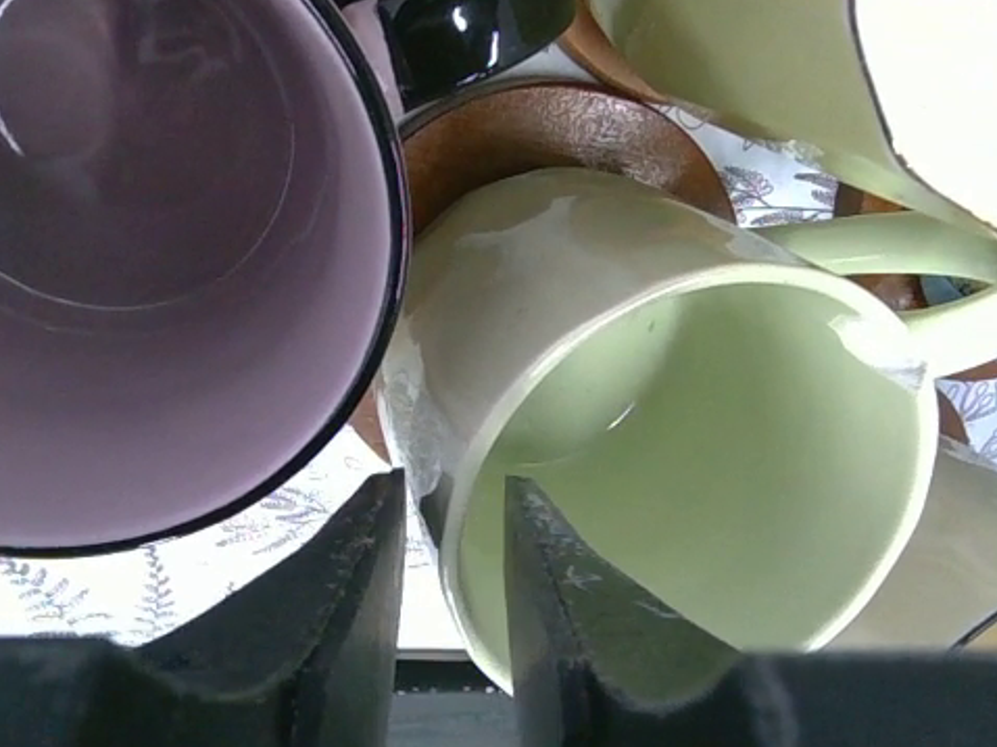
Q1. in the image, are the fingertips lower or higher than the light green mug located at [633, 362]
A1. Lower.

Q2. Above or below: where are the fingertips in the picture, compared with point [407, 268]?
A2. Below.

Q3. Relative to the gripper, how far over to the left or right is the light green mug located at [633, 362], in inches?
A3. Right: 1.7 in.

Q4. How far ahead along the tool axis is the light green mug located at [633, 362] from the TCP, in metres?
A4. 0.062 m.

